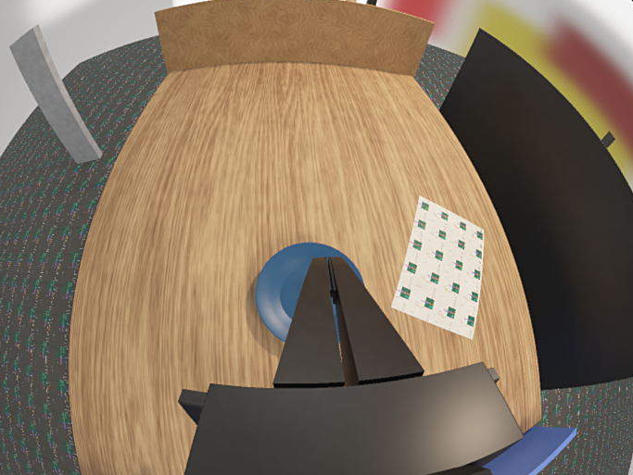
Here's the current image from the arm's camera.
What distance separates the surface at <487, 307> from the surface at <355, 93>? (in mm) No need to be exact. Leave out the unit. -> 785
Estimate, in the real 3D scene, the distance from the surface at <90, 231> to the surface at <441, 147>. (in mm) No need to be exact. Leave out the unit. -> 1024
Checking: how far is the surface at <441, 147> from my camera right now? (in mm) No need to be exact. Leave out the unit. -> 697
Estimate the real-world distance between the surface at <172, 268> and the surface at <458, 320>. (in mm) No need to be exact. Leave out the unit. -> 587
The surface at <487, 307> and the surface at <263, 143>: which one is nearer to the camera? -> surface at <487, 307>
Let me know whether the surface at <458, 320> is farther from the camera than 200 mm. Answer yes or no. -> yes
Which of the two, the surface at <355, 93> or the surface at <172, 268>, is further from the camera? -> surface at <355, 93>
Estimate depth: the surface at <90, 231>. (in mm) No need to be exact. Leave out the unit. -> 426
